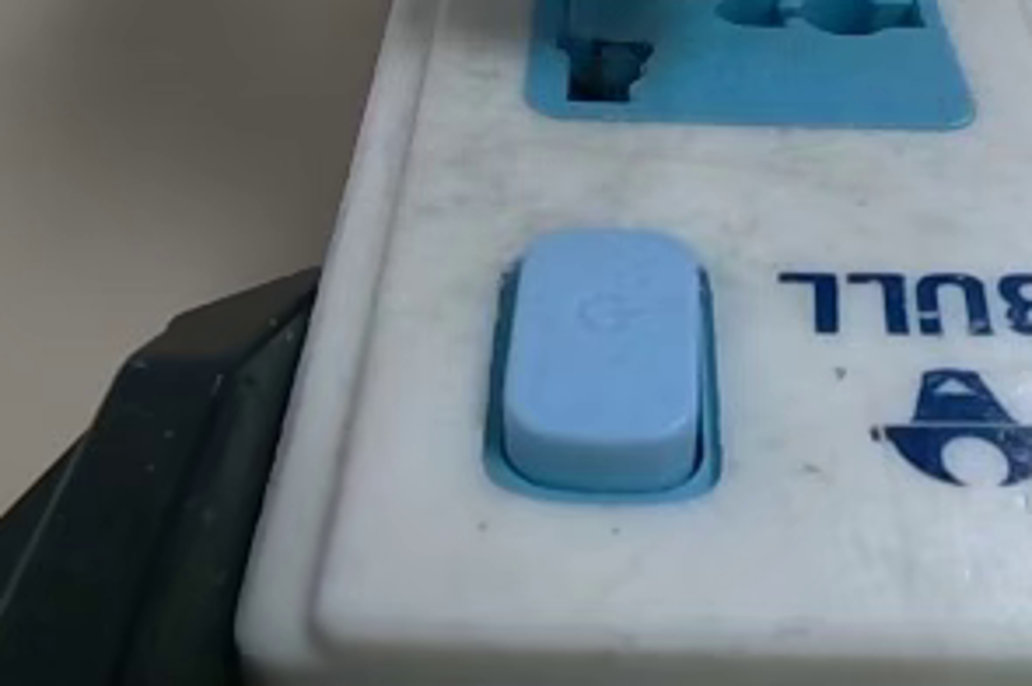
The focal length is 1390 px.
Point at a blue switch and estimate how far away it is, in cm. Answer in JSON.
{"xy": [606, 344], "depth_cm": 7.8}
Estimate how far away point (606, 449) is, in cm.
7.3
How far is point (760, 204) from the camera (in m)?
0.092
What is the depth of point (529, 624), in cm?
6.8
